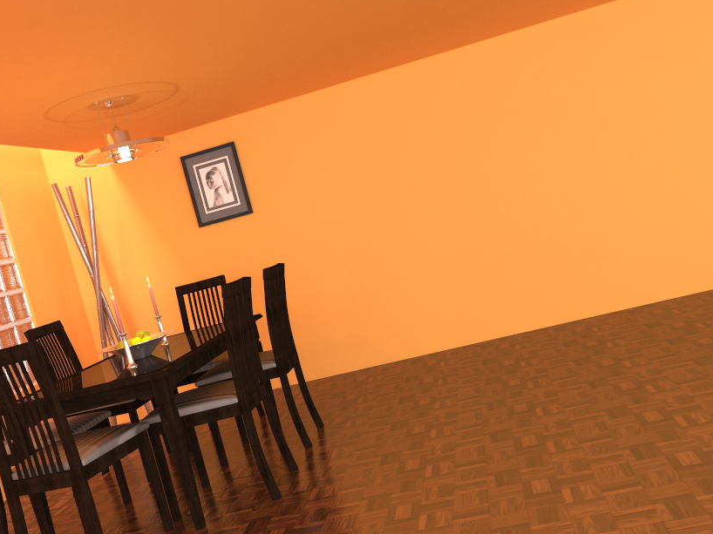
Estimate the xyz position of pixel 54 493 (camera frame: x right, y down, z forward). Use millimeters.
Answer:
(-1458, 1094, 3682)

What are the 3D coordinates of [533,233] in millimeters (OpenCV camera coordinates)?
(1033, -199, 4568)

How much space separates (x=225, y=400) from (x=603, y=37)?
10.0 feet

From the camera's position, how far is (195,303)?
4178 mm

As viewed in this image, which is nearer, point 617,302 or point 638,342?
point 638,342

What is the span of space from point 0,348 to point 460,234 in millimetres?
2656

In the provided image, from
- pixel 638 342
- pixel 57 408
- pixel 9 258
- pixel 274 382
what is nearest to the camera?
pixel 57 408

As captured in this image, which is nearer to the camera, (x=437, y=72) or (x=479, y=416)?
(x=479, y=416)

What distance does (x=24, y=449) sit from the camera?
2.41 metres

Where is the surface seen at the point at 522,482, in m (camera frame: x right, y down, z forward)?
(0.51, 0.66, 2.37)

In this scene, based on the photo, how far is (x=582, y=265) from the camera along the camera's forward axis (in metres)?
4.55

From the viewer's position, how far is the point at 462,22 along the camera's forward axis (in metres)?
3.86

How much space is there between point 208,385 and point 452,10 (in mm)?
2001

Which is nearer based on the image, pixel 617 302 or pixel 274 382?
pixel 617 302

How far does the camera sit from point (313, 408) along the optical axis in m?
3.63

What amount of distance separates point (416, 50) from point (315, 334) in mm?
1803

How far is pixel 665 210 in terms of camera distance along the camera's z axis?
4.46 m

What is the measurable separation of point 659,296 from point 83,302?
3.56 m

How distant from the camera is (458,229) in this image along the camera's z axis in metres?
4.62

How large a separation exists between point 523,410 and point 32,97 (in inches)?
91.8

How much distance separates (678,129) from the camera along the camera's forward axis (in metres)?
4.40

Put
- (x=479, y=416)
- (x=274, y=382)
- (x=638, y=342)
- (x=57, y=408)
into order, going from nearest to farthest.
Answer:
(x=57, y=408)
(x=479, y=416)
(x=638, y=342)
(x=274, y=382)

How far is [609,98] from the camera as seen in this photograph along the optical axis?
4439mm
